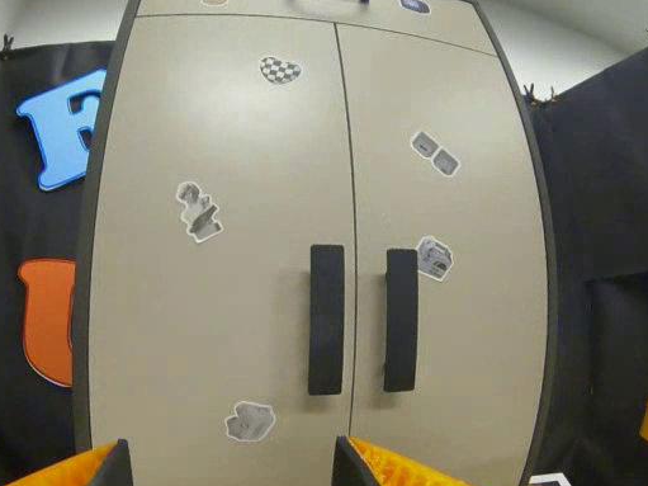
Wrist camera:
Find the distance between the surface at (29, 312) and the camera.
I'd estimate 0.625 m.
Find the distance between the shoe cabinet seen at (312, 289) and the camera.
I'd estimate 0.327 m.
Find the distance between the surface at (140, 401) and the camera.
I'd estimate 0.301 m.
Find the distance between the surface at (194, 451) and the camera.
I'd estimate 0.305 m.
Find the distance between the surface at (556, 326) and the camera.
I'd estimate 0.406 m.
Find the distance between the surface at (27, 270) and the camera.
I'd estimate 0.640 m.
